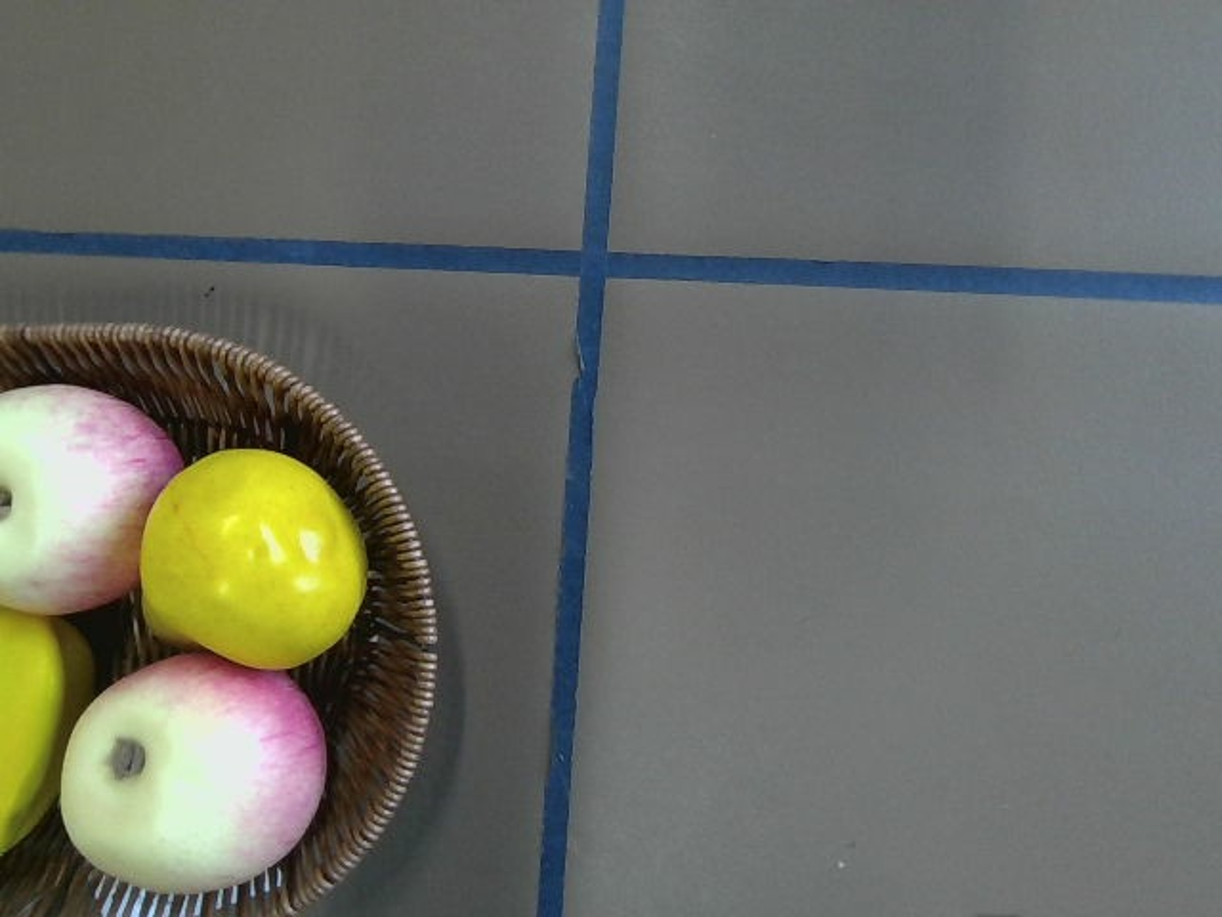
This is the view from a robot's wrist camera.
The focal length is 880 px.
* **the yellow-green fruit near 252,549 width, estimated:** 7 cm
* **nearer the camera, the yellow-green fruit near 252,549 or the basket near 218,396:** the yellow-green fruit
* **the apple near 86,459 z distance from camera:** 30 cm
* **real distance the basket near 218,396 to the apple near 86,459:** 6 cm
